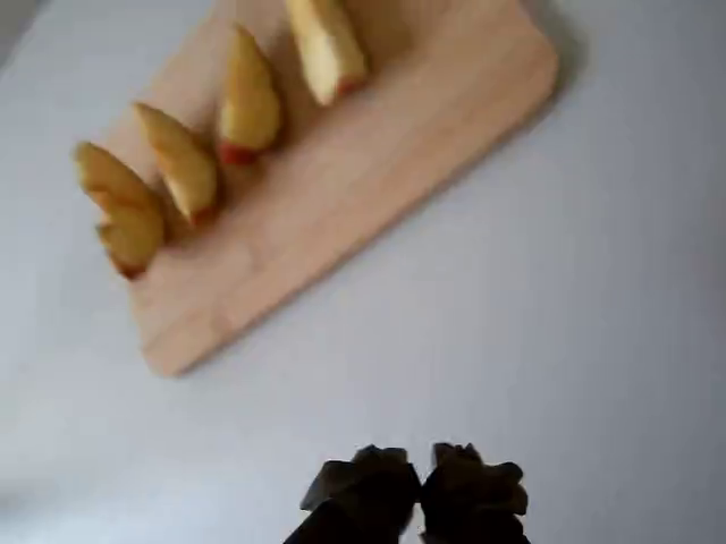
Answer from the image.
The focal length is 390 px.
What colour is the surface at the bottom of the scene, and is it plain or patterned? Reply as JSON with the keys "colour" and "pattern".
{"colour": "white", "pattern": "plain"}

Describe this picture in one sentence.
A blurry view from above shows yellowish wedges with reddish ends on a light wooden board, with a dark gripper at the bottom edge.

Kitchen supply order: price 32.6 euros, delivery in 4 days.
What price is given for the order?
32.6 euros

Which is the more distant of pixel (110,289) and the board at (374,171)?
I think pixel (110,289).

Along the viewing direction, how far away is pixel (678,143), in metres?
The camera is 0.133 metres from pixel (678,143).

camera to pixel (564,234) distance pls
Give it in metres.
Estimated at 0.146 metres.

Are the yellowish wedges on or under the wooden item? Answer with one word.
On

